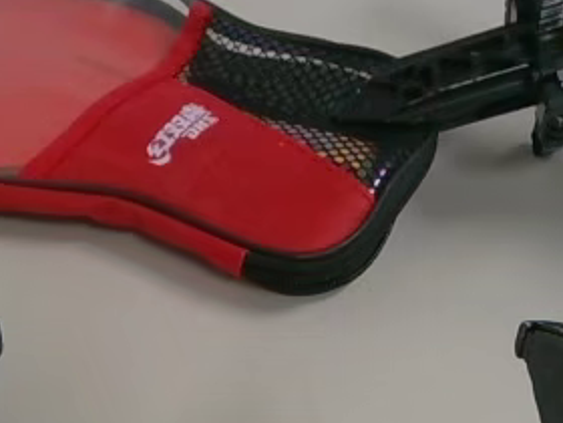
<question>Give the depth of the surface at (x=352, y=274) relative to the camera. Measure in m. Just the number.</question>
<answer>0.294</answer>
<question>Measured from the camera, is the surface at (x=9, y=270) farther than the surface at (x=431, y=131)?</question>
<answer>No</answer>
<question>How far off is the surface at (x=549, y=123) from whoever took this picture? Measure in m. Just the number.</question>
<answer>0.320</answer>
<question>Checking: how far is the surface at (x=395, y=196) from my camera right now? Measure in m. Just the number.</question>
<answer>0.306</answer>
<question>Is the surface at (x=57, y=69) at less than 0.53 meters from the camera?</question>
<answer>Yes</answer>
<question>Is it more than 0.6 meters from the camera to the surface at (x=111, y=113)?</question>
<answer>No</answer>
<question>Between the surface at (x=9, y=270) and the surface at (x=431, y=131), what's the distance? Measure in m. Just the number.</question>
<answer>0.173</answer>
